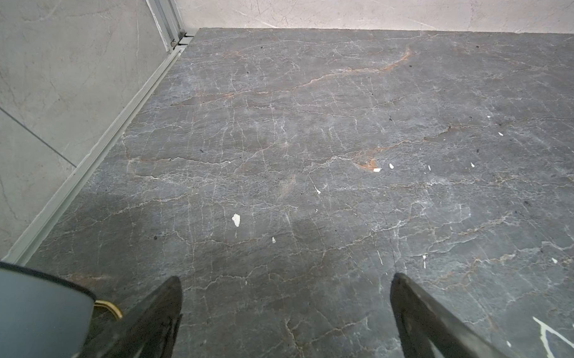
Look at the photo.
How far off is pixel (181, 112) from whoever took this picture?
Answer:
approximately 24.4 cm
How far does pixel (185, 10) sit from pixel (392, 293)?
Answer:
approximately 49.6 cm
does pixel (185, 10) sit further than 28 cm away from the lens
(yes/no)
Answer:
yes
